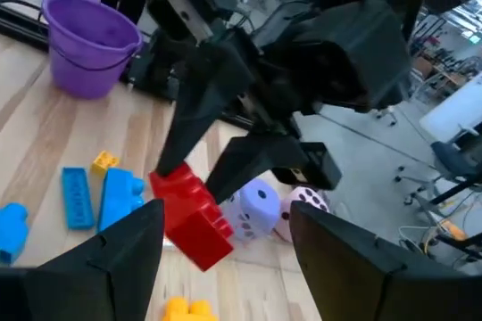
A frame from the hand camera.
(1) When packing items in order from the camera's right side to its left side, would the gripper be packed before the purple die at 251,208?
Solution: no
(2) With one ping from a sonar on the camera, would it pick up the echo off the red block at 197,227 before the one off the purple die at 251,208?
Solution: yes
